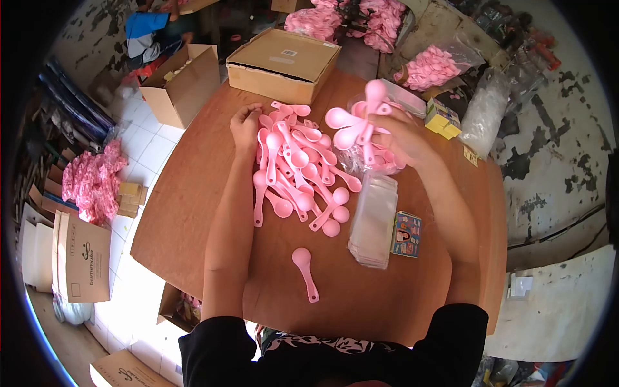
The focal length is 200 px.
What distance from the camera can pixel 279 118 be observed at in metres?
0.43

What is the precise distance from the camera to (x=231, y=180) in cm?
34.4

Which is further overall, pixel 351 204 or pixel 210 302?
pixel 351 204

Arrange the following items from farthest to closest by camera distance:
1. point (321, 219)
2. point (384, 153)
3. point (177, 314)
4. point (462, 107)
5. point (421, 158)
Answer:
point (462, 107) > point (177, 314) > point (384, 153) > point (321, 219) > point (421, 158)

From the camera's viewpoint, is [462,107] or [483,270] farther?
[462,107]

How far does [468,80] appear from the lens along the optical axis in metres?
0.68

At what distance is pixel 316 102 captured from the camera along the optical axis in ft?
1.75

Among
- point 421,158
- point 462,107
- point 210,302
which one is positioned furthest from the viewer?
point 462,107

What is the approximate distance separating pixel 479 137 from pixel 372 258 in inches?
25.65

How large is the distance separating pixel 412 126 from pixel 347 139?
111 mm

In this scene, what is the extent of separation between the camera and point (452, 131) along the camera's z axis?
0.57 meters

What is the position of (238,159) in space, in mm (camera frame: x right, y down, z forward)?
(-154, -76, 359)

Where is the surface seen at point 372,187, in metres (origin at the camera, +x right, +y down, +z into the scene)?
(0.124, -0.027, 0.445)

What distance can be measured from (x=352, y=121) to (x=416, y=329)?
1.623 ft

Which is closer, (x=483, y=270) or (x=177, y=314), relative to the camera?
(x=483, y=270)

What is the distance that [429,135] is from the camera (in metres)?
0.59

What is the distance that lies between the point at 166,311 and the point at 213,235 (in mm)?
819

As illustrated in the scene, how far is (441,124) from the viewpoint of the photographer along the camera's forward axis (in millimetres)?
567

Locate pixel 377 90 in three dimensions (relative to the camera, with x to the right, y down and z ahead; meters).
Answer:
(0.095, -0.173, 0.275)

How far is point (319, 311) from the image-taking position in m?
0.36

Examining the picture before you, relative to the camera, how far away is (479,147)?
59.9 cm

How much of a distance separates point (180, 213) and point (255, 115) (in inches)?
10.28

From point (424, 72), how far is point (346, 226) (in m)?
0.64
